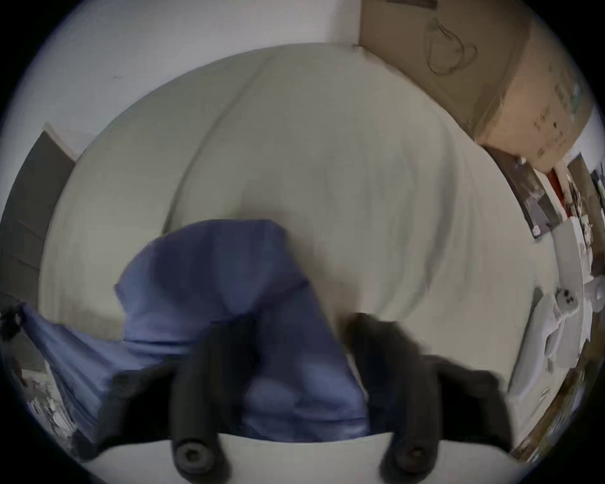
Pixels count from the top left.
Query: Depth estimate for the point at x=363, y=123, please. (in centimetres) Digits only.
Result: 15.1
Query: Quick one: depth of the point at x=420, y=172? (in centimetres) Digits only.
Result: 12.9
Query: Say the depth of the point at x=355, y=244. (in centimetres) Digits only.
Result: 11.0
